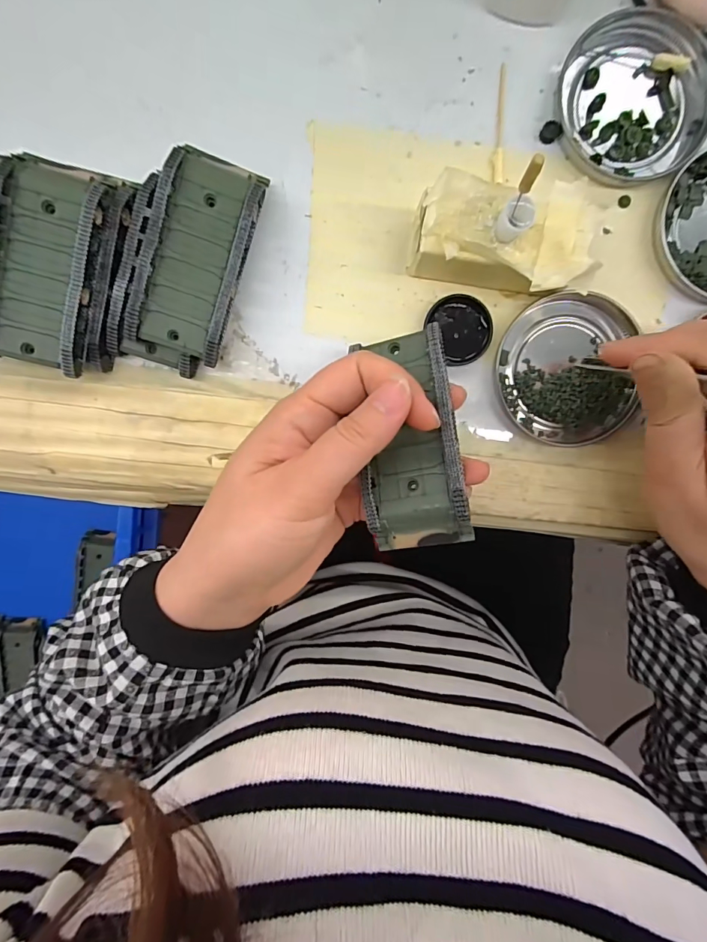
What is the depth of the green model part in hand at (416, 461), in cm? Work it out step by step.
Opposite edges: (390, 338), (425, 546)
True size ≈ 9.3 cm
Apparent size = √((425 − 390)² + (546 − 338)²) = 211 px
Focal length ≈ 430 px
Distance from the camera = focal length × true size ÷ apparent size = 430 × 9.3 ÷ 211 = 19.0 cm
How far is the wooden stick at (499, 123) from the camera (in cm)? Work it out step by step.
Opposite edges: (501, 64), (497, 183)
True size ≈ 6.2 cm
Apparent size = √((501 − 497)² + (183 − 64)²) = 119 px
Distance from the camera = focal length × true size ÷ apparent size = 430 × 6.2 ÷ 119 = 22.4 cm
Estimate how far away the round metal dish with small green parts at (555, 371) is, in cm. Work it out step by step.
Opposite edges: (567, 291), (567, 446)
True size ≈ 8.4 cm
Apparent size = 446 − 291 = 155 px
Distance from the camera = focal length × true size ÷ apparent size = 430 × 8.4 ÷ 155 = 23.3 cm
